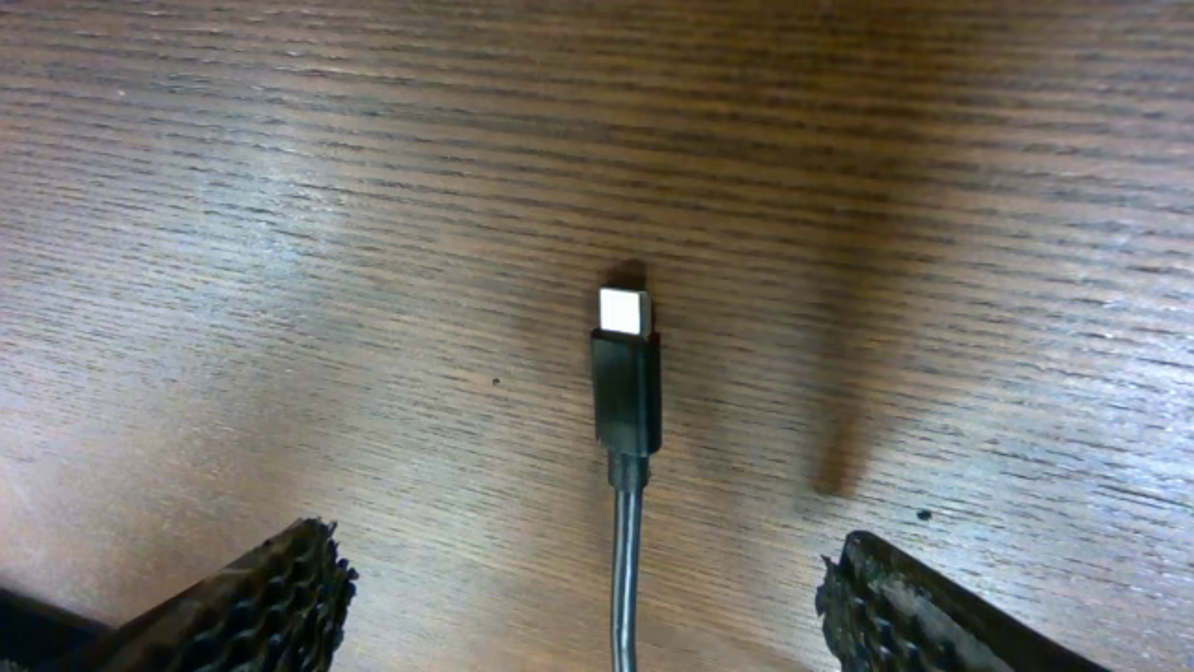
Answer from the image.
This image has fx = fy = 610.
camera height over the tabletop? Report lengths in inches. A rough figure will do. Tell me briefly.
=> It's 3 inches up.
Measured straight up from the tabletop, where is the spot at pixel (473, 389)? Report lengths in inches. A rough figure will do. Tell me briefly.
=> It's 0 inches up.
